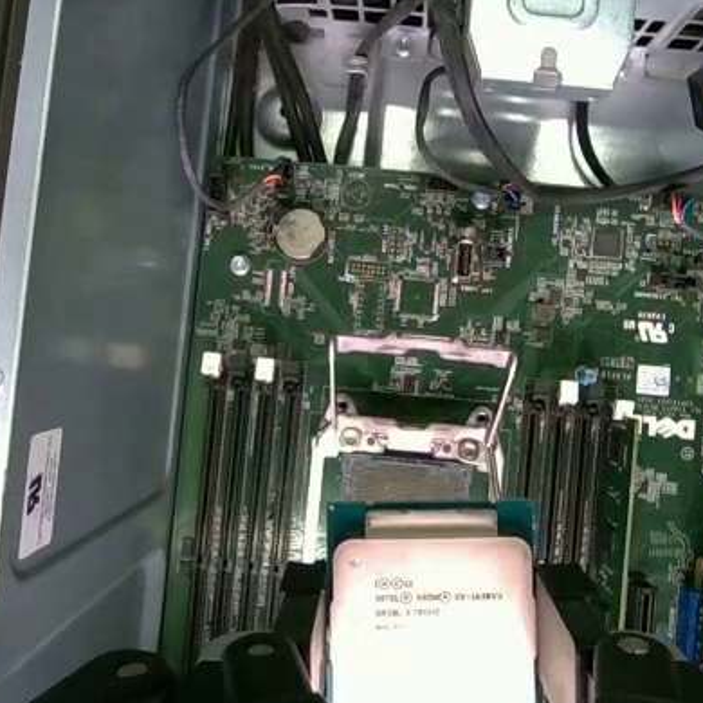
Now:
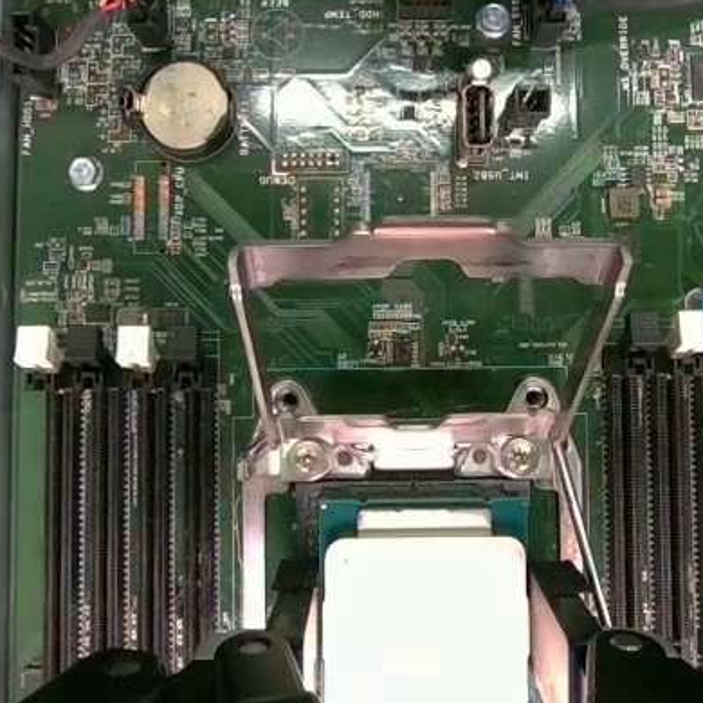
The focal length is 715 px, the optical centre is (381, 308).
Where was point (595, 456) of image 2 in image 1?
[513, 455]
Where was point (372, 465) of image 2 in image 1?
[385, 447]
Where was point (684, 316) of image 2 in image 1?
[563, 383]
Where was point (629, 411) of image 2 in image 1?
[534, 432]
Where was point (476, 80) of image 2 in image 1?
[465, 239]
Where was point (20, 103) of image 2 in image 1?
[205, 219]
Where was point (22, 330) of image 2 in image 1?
[205, 354]
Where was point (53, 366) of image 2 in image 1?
[218, 374]
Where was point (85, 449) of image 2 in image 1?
[227, 421]
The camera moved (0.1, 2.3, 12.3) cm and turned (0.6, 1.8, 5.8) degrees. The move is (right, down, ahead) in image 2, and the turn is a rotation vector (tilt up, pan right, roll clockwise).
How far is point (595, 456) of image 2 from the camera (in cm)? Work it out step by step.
Same point in image 1: (513, 455)
Lens distortion: small
With the camera's turn undone = (513, 455) rotated by (-0.6, -1.8, -5.8) degrees = (505, 449)
Parallax in x = 505 - 595 = -90 px
Pixels from centre = 505 - 381 = 124 px
Depth = (focal length * move right - pixels from centre * move ahead) / parallax = (715 * 0.1 - 124 * 12.3) / (-90) = (71.5 - 1525.2) / (-90) = -1453.7 / (-90) = 16.2 cm
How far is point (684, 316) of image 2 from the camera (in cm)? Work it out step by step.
Same point in image 1: (563, 383)
Lens distortion: small
With the camera's turn undone = (563, 383) rotated by (-0.6, -1.8, -5.8) degrees = (546, 372)
Parallax in x = 546 - 684 = -138 px
Pixels from centre = 546 - 381 = 165 px
Depth = (focal length * move right - pixels from centre * move ahead) / parallax = (715 * 0.1 - 165 * 12.3) / (-138) = (71.5 - 2029.5) / (-138) = -1958 / (-138) = 14.2 cm
